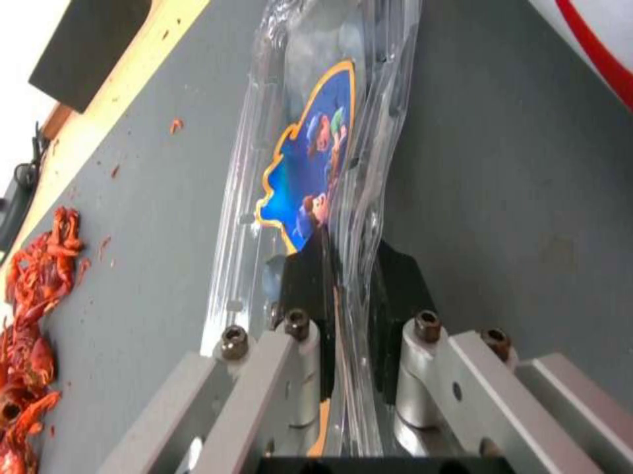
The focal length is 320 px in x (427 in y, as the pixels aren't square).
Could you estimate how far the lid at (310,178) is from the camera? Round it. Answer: Approx. 15 centimetres.
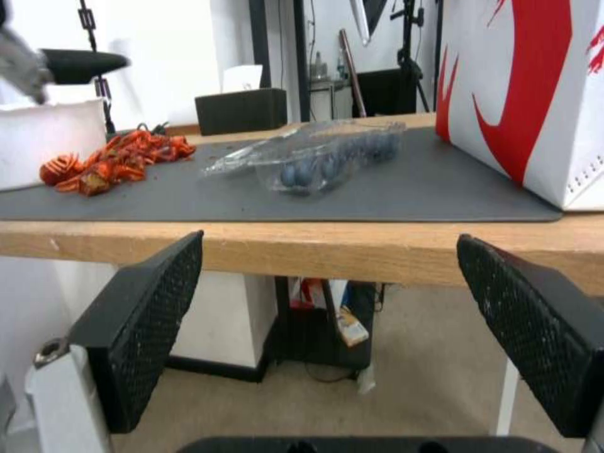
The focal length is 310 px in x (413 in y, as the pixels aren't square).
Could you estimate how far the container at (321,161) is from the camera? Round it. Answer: Approx. 29 centimetres.
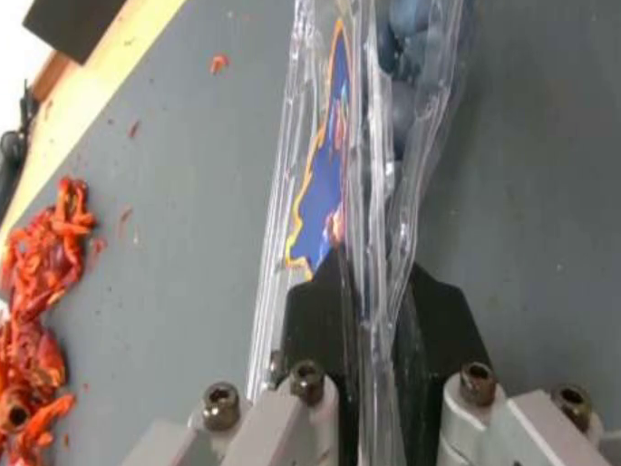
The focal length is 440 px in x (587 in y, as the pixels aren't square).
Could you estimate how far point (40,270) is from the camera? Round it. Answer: Approx. 43 centimetres.
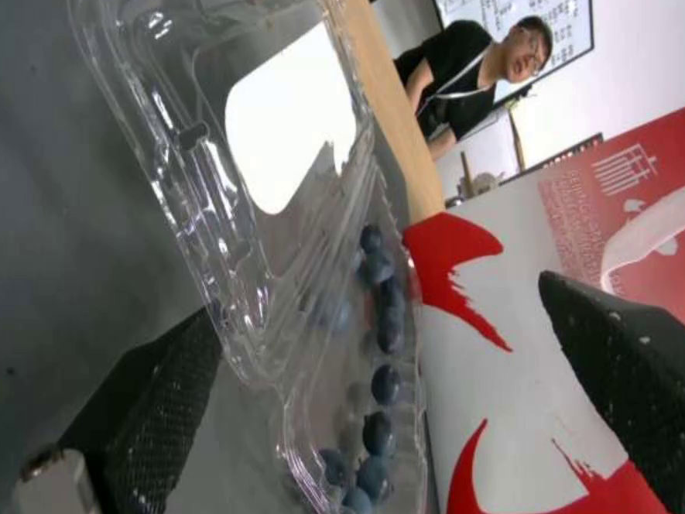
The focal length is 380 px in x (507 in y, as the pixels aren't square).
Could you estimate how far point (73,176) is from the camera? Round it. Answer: Approx. 11 centimetres.
